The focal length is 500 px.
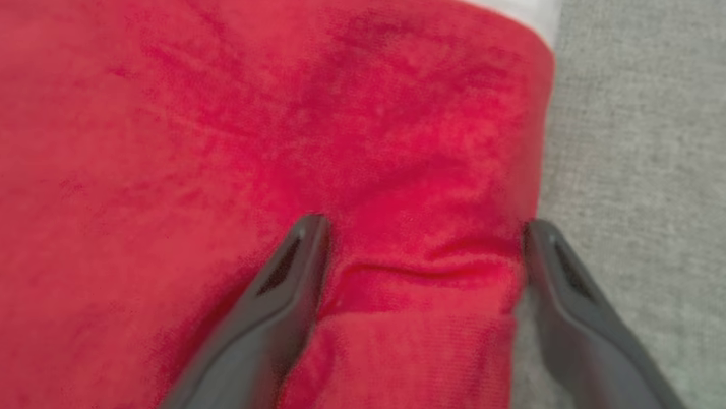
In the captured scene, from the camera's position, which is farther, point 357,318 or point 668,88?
point 668,88

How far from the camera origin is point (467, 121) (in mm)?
91

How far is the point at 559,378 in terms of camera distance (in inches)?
3.06

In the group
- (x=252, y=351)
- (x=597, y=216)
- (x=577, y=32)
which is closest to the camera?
(x=252, y=351)

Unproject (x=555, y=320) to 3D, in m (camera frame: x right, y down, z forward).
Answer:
(0.031, 0.019, 0.078)

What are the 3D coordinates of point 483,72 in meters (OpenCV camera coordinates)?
(0.022, -0.025, 0.090)

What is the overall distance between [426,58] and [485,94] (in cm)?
1.3

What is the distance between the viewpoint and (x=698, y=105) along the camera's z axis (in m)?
0.11

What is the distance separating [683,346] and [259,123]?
94 millimetres

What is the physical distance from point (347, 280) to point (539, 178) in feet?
0.14

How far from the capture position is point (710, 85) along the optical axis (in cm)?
11.6

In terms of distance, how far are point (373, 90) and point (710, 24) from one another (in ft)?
0.36

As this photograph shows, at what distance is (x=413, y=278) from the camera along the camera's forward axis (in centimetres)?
9.1

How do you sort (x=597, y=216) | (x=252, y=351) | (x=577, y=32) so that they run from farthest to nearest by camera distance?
(x=577, y=32)
(x=597, y=216)
(x=252, y=351)

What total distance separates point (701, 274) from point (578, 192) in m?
0.03

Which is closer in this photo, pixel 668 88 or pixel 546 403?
pixel 546 403

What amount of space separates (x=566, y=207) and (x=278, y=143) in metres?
0.06

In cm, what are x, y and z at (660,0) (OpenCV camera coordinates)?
(9.3, -6.4, 14.3)

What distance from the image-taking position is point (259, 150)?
0.11m

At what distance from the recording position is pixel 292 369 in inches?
3.34

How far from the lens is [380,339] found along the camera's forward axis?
0.08 metres

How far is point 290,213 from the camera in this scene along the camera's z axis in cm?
10.9
